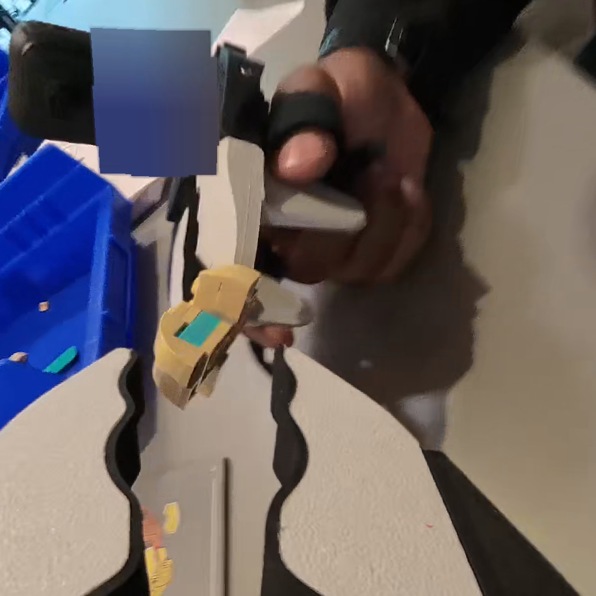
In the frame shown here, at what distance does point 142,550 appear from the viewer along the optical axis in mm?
66

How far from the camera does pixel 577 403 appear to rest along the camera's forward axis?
0.711 ft

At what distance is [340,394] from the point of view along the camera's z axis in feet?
0.358

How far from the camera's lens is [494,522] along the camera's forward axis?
0.080 m

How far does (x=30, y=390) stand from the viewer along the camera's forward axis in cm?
27.5

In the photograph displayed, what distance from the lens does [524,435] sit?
217 millimetres

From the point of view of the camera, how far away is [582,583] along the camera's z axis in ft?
0.582

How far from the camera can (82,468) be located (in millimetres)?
79

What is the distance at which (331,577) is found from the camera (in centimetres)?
6.5
